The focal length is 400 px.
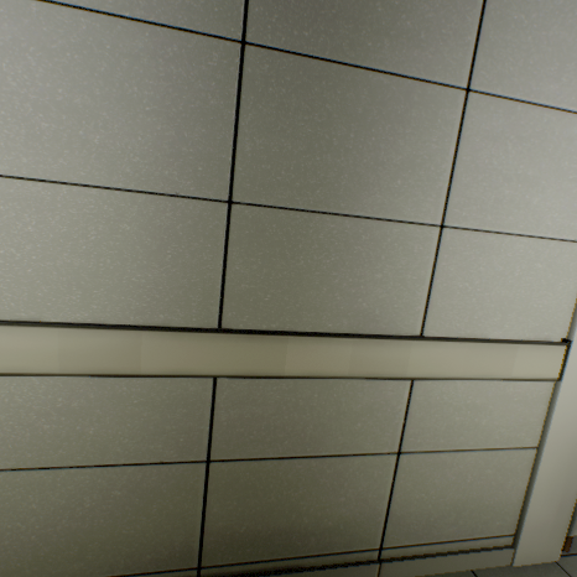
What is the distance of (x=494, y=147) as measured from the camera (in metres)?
1.52

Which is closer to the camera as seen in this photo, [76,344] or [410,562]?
[76,344]

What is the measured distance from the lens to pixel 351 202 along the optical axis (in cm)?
143

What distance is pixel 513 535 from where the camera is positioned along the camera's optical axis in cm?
200

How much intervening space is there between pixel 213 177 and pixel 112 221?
0.35 meters

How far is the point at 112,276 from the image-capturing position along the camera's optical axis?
1.29 metres

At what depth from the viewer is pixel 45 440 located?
4.42ft

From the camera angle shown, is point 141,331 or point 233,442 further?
point 233,442

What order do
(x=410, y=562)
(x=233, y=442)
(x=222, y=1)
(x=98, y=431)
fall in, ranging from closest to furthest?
1. (x=222, y=1)
2. (x=98, y=431)
3. (x=233, y=442)
4. (x=410, y=562)

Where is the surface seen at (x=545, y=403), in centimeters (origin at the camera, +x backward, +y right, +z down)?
(-186, 119, 53)

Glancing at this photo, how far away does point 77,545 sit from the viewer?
4.77 feet

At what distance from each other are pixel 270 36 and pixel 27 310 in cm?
116

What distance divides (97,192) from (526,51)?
1.59m

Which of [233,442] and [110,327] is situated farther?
[233,442]

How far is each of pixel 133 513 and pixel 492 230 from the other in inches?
69.8

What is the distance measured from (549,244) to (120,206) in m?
1.68

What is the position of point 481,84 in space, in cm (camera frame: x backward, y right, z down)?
(-146, 70, -74)

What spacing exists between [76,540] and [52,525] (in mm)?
107

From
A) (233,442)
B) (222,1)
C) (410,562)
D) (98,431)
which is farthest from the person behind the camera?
(410,562)

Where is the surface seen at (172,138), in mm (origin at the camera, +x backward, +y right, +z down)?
(-1248, -366, -474)

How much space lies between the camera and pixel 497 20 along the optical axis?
4.67ft

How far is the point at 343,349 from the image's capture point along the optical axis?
1489 millimetres

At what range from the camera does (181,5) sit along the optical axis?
1.18 meters
